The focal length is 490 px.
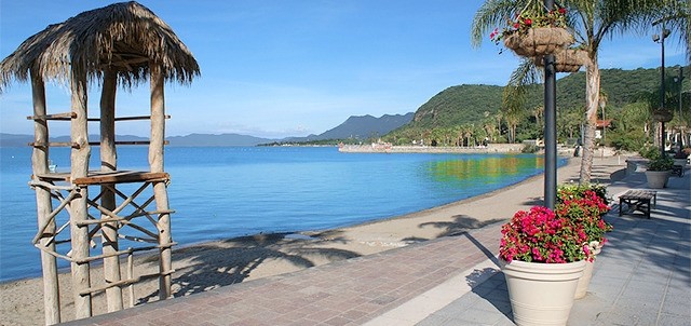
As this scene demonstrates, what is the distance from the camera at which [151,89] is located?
6.86 metres

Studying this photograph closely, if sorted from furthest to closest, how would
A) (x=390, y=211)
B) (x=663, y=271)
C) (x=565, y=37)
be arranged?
(x=390, y=211)
(x=663, y=271)
(x=565, y=37)

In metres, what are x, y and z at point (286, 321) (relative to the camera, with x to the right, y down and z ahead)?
(-0.58, 1.55, 4.83)

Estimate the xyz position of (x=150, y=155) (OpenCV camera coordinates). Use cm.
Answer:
(-263, -9, 662)

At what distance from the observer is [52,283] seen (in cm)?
640

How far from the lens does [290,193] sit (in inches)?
1398

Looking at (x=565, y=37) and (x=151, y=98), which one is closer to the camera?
(x=565, y=37)

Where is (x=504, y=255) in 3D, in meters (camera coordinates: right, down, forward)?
(1.36, 0.79, 4.21)

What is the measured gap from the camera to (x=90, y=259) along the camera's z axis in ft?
19.4

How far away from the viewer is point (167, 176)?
682 centimetres

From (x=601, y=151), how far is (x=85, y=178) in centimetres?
7074

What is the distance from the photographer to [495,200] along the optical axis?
2438 centimetres

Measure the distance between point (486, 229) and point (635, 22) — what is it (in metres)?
5.93

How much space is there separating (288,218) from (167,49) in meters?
17.6

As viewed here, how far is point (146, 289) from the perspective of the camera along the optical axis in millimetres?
9453

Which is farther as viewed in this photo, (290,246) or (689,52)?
(290,246)

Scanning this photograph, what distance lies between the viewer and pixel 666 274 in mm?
6109

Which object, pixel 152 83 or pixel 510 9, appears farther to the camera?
pixel 510 9

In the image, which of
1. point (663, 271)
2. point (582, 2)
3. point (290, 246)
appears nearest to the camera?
point (663, 271)

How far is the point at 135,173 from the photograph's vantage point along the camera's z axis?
6.55m

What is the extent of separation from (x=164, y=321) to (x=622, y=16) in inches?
424

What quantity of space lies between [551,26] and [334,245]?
30.6ft

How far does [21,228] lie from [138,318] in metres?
19.2
